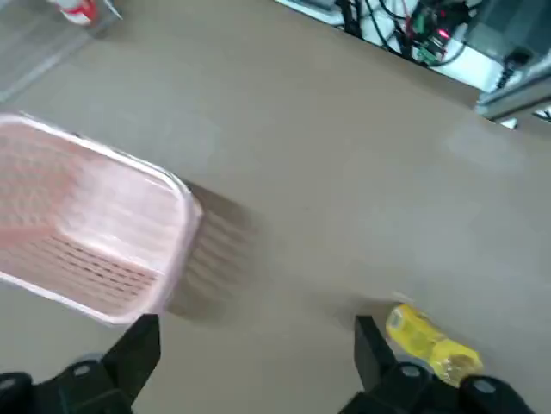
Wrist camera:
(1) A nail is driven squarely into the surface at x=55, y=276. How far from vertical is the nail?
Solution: 87 degrees
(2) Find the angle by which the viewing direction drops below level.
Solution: 89 degrees
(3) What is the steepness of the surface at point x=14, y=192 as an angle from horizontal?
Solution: 85 degrees
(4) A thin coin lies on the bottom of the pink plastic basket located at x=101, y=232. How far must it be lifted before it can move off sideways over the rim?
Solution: 0.169 meters
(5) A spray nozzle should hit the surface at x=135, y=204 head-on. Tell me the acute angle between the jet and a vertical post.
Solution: 1 degree
